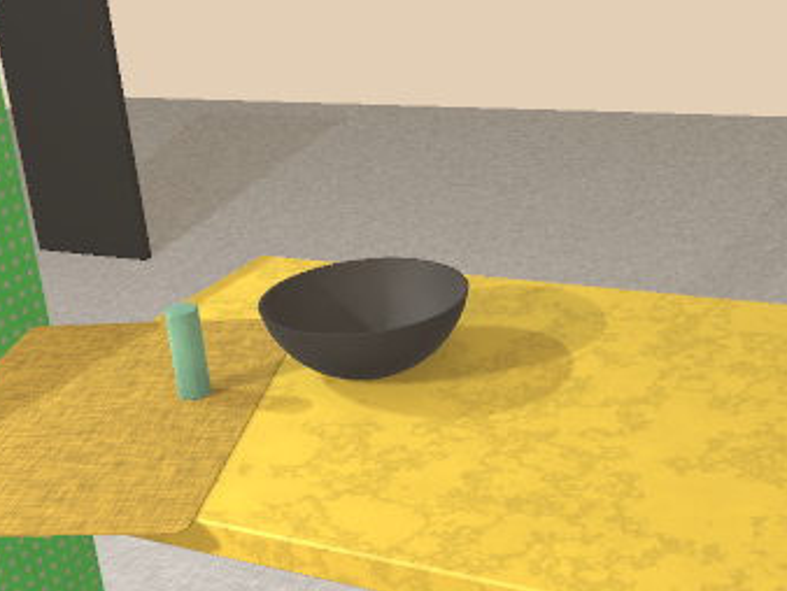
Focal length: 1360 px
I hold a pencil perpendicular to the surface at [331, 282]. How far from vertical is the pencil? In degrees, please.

68

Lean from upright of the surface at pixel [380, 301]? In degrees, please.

38

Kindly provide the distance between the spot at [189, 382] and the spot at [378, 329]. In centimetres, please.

19.0

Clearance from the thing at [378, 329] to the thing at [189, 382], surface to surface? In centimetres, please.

5.0

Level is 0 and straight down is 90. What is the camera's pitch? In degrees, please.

21

